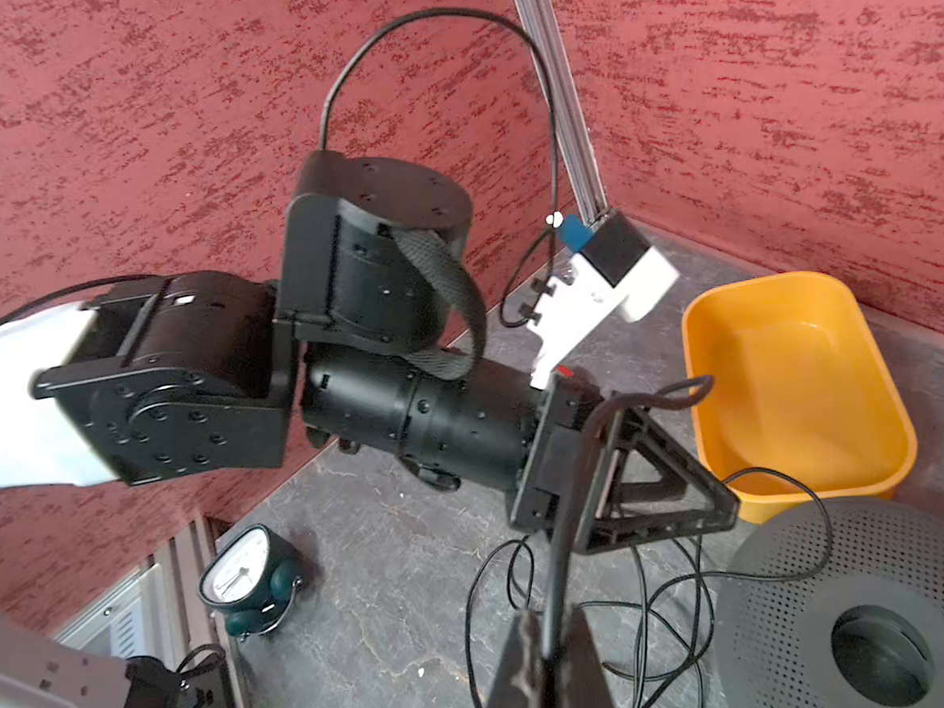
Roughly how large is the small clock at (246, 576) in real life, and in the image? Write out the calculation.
True size ≈ 10.2 cm
Endpoints: (221, 551), (286, 615)
Apparent size = √((286 - 221)² + (615 - 551)²) = 91 px
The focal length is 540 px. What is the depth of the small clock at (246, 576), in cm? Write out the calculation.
Depth = focal length × true size / apparent size = 540 × 10.2 / 91 = 60.5 cm
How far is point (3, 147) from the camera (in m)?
0.491
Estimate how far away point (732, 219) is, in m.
0.705
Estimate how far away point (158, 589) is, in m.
0.665
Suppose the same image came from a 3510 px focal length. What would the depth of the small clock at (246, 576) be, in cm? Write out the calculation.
Depth = focal length × true size / apparent size = 3510 × 10.2 / 91 = 393.4 cm
